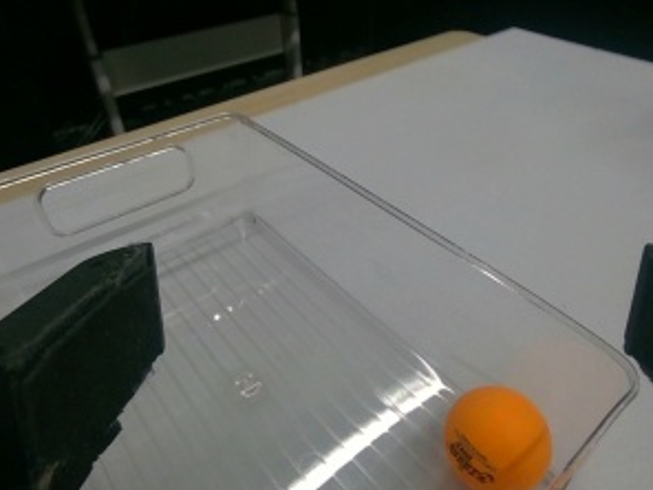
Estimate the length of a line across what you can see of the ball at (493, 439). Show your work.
Actual span ≈ 3.9 cm
Opposite edges: (444, 439), (550, 439)
Span in pixels = 550 − 444 = 106 px
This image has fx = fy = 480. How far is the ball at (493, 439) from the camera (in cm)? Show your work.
Depth = focal length × actual span ÷ span in pixels = 480 × 3.9 ÷ 106 = 17.7 cm
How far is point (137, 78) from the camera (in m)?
1.647
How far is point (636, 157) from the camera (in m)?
0.415
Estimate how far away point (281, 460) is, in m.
0.207
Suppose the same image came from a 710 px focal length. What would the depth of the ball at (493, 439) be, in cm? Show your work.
Depth = focal length × actual span ÷ span in pixels = 710 × 3.9 ÷ 106 = 26.1 cm
